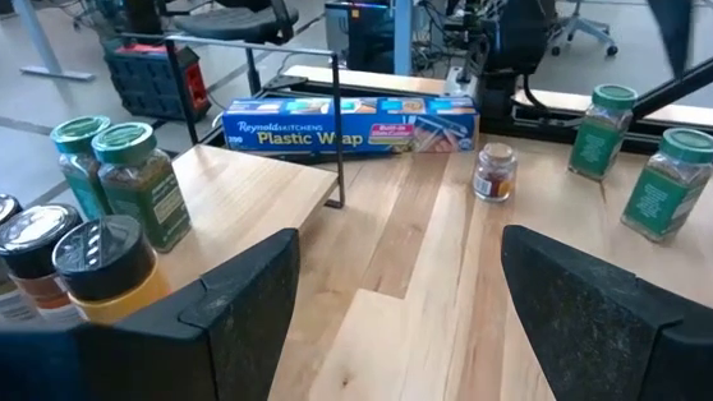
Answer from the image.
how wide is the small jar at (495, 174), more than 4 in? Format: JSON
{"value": false}
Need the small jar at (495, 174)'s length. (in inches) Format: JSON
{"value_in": 2.6}
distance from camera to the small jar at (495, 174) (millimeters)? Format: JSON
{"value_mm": 462}
